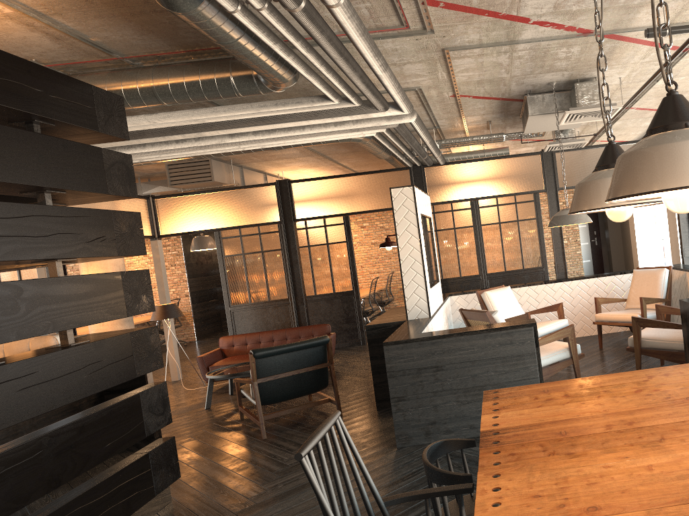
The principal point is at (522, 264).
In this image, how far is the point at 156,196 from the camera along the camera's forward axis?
8140mm

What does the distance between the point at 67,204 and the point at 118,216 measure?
0.46 m

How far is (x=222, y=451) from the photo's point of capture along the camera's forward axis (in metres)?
4.74

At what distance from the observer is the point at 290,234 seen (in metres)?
8.29

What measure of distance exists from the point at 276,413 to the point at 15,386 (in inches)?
106

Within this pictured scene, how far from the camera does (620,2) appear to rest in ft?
13.3

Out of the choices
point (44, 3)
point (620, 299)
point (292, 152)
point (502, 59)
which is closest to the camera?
point (44, 3)

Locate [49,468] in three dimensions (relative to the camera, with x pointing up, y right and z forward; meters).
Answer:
(-1.02, -2.35, 2.79)

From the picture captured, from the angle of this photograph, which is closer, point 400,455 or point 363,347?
point 400,455

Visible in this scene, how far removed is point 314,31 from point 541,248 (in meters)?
6.81

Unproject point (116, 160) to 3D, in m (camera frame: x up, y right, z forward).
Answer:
(0.66, -2.60, 3.58)

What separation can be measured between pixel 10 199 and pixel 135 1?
57.9 inches

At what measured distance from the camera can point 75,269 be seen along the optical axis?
41.9 ft

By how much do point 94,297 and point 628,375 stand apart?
3054mm

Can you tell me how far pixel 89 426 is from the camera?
3080mm

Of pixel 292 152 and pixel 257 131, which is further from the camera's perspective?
pixel 292 152

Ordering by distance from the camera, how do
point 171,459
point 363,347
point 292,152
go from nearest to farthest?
point 171,459, point 292,152, point 363,347

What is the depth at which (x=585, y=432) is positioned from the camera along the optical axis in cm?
196

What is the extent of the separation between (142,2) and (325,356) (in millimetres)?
3244

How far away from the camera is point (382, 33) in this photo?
411cm

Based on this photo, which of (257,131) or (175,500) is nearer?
(175,500)

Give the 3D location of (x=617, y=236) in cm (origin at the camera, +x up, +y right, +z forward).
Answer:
(74, 255, 1496)

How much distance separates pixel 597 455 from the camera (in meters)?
1.75
